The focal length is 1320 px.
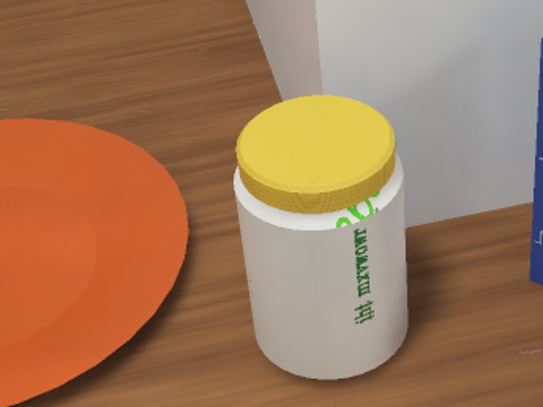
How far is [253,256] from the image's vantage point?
0.593 meters

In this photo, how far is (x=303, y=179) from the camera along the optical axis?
21.89 inches

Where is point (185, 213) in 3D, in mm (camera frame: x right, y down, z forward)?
(-46, 6, 709)

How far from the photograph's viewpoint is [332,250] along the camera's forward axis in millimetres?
568

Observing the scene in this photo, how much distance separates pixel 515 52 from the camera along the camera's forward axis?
0.650m

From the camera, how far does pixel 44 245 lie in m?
0.717

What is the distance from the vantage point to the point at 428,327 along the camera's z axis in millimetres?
649

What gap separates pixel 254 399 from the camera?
0.623 m

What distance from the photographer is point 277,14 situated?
2.472 feet

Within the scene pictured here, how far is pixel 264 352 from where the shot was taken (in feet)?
2.085
